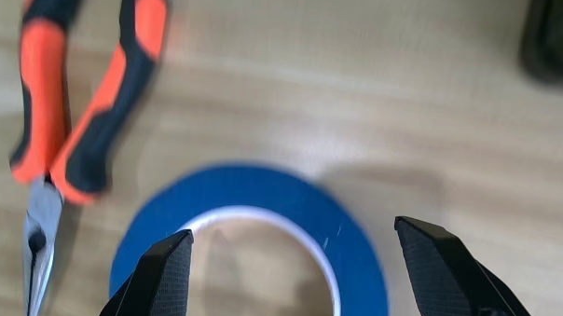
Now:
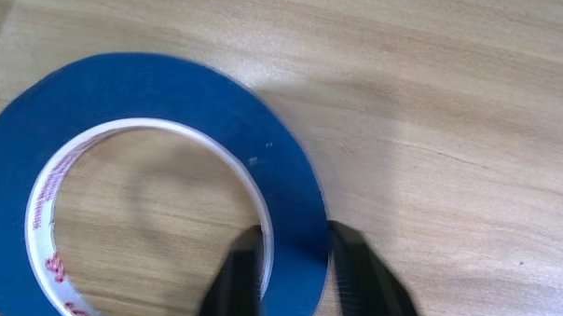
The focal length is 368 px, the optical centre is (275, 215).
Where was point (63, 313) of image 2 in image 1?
out of view
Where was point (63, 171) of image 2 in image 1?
hidden
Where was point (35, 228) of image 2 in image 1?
hidden
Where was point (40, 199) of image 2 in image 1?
hidden
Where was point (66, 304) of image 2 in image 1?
out of view
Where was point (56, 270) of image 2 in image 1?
out of view
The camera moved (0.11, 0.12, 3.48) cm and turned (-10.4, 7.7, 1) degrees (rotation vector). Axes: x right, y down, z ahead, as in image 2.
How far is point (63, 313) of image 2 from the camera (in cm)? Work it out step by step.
In image 1: out of view, so can't triangulate
Estimated depth ≈ 13.9 cm
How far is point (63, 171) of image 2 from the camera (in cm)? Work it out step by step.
In image 1: hidden, so can't triangulate
Estimated depth ≈ 13.7 cm
